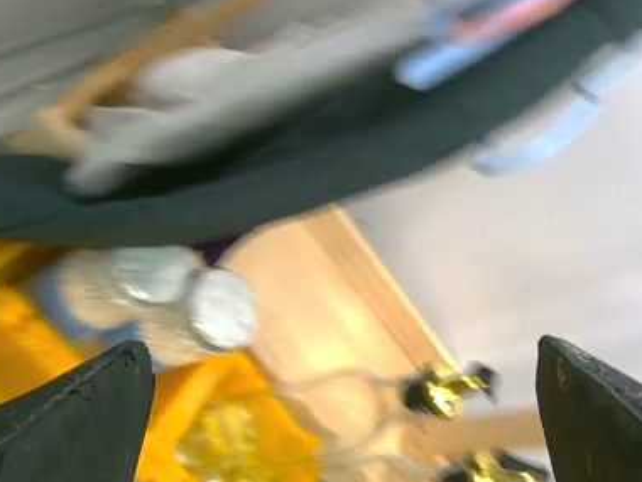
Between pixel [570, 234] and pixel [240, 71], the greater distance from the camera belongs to pixel [570, 234].
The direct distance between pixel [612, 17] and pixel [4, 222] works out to 0.33 metres.
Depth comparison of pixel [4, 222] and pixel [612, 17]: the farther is pixel [4, 222].
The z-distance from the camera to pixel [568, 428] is 0.12 metres.
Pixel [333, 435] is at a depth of 0.66 metres.
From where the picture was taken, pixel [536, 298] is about 0.78 metres away.
